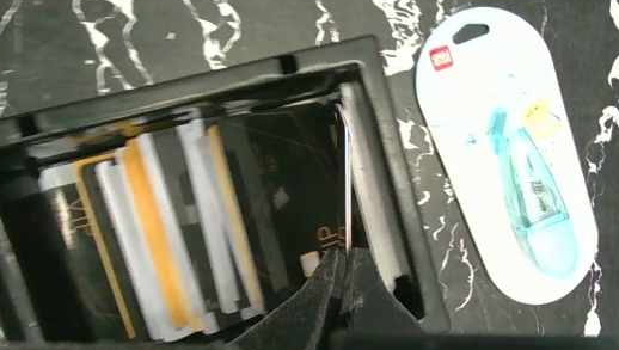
Input: From the camera, how far is point column 28, row 47?
1: 260 mm 2: 2181 mm 3: 528 mm 4: 1073 mm
Output: 1
Input: depth of point column 445, row 71
1: 144 mm 2: 272 mm 3: 77 mm
Output: 2
Input: Point column 40, row 98 is how far from the camera?
1: 503 mm 2: 261 mm 3: 969 mm 4: 135 mm
Output: 2
